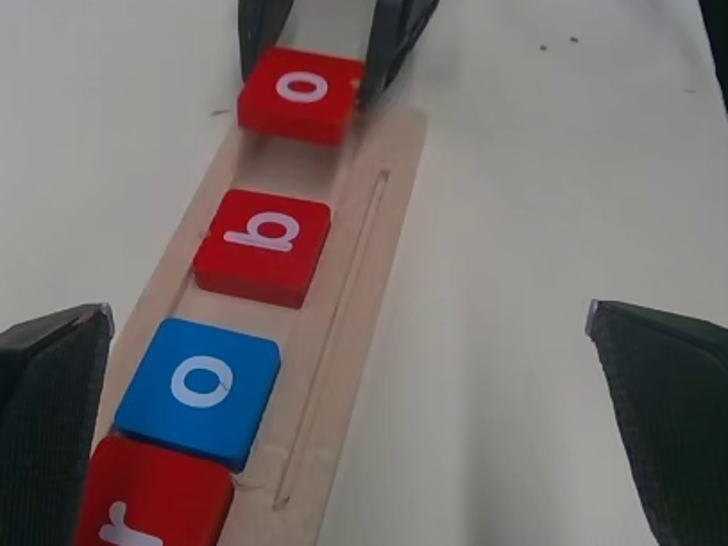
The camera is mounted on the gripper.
Between the wooden tray at (353, 299) and point (539, 185), what's the distance in cm?

6.8

What is the true 3D distance from point (179, 335) to point (392, 496) in cm?

5.8

Ranking the wooden tray at (353, 299) and point (539, 185) by distance from the camera, which comes out farther?

point (539, 185)

how far away is point (265, 210) from point (206, 269)
Answer in cm.

2.4

Which one is more in the foreground, point (265, 210) or point (179, 335)?

point (179, 335)

